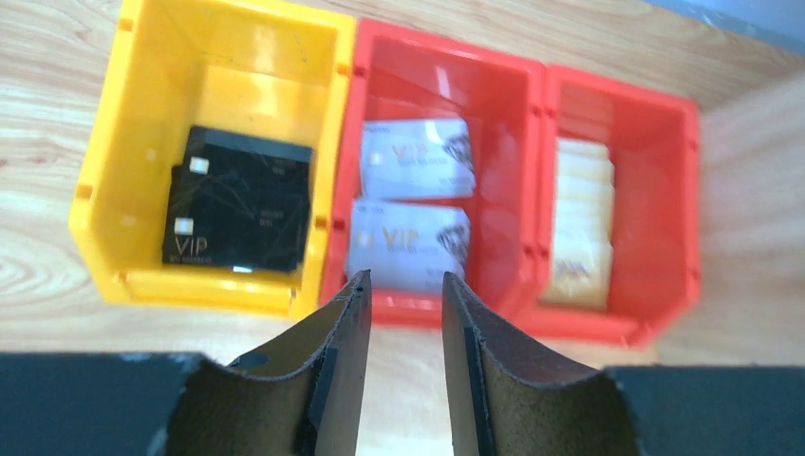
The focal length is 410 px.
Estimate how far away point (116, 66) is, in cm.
20.6
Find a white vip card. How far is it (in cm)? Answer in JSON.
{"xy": [415, 151], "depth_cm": 31.4}
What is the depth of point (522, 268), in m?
0.24
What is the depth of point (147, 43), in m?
0.22
